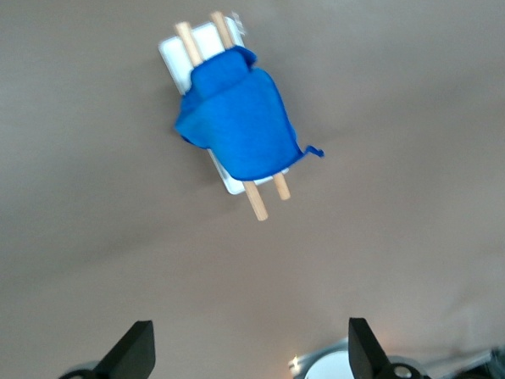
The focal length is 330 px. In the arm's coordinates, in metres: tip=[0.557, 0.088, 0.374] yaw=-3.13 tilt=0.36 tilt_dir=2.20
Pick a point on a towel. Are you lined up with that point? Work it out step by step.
Towel: at (234, 116)
Where the gripper would land: (214, 154)
Gap right in the picture ≈ 0.021 m
Gap up in the picture ≈ 0.073 m
Picture right, in the arm's axes = (cos(yaw), sin(yaw)) = (cos(-3.13), sin(-3.13)) = (-1.000, -0.012)
Picture up, in the arm's axes = (-sin(yaw), cos(yaw)) = (0.012, -1.000)
Move = gap right × picture right + gap up × picture up = 0.021 × (-1.000, -0.012) + 0.073 × (0.012, -1.000) = (-0.020, -0.073) m
Goal = tip + move = (0.557, 0.088) + (-0.020, -0.073) = (0.537, 0.015) m
Length of the move = √((-0.020)² + (-0.073)²) = 0.076 m
Lined up (within 0.02 m)? 0.076 ≥ 0.02, so no
